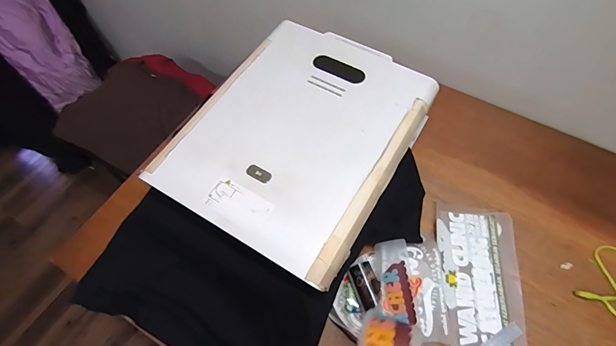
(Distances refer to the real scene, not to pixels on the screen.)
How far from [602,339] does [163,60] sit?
1479 mm

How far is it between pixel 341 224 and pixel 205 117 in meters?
0.349

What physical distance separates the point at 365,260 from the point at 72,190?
5.370 feet

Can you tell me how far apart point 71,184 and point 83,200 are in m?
0.110

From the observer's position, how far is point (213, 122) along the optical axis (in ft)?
2.298

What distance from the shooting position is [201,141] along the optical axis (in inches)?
26.91

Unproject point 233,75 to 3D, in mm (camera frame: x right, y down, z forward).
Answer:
(-163, -214, 770)

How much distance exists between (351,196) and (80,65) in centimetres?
203.0

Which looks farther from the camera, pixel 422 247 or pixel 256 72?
pixel 256 72

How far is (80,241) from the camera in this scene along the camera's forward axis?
4.938 ft

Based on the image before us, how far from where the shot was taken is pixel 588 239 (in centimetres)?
76.1

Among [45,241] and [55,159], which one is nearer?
[45,241]

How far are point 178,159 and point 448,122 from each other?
2.188 feet

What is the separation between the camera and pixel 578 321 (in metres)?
0.679

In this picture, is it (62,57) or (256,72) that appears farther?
(62,57)

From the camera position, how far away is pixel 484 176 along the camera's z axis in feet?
2.718

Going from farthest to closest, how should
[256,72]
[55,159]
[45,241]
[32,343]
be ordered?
[55,159] → [45,241] → [32,343] → [256,72]

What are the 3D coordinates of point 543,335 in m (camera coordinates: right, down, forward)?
(0.448, 0.310, 0.667)

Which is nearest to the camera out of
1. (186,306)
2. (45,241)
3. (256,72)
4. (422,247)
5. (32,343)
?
(186,306)

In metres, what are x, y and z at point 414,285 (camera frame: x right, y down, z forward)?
(0.201, 0.212, 0.660)

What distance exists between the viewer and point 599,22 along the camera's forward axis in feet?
2.973

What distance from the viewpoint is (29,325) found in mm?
1423

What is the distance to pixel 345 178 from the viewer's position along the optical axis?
2.113 ft
